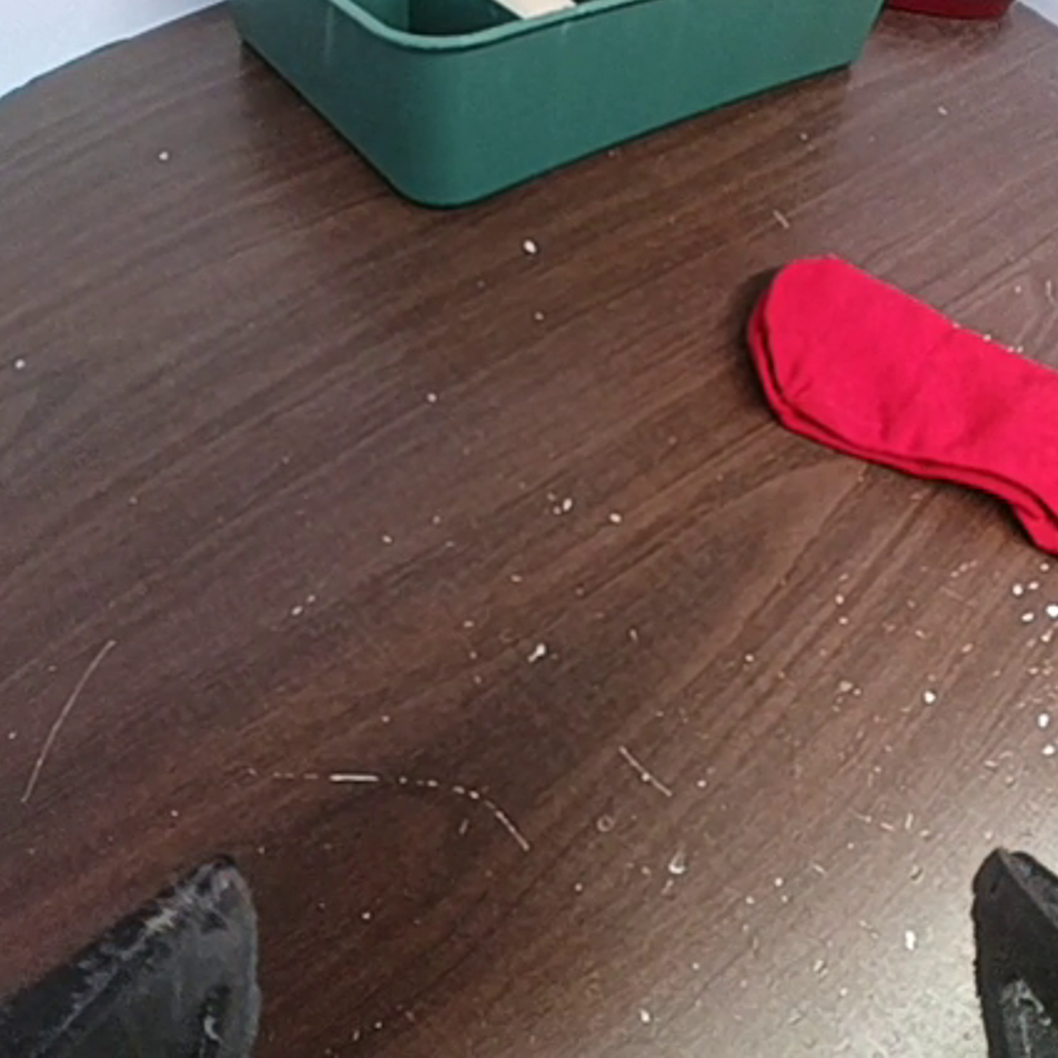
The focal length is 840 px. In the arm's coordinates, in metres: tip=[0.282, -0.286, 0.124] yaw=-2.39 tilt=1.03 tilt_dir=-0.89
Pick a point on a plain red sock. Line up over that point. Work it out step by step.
Plain red sock: pixel (1006, 435)
Where the gripper would land: (563, 945)
Offset right in the image ≈ 0.148 m
Offset up in the image ≈ 0.156 m
Image right, in the arm's axes = (cos(yaw), sin(yaw)) = (cos(-2.39), sin(-2.39)) = (-0.731, -0.683)
Image up, in the arm's axes = (-sin(yaw), cos(yaw)) = (0.683, -0.731)
Move = offset right * image right + offset up * image up = 0.148 * (-0.731, -0.683) + 0.156 * (0.683, -0.731) = (-0.002, -0.215) m
Target = tip + move = (0.282, -0.286) + (-0.002, -0.215) = (0.280, -0.501) m
Length of the move = sqrt((-0.002)^2 + (-0.215)^2) = 0.215 m
Lined up to begin with (within 0.02 m)? 0.215 >= 0.02, so no
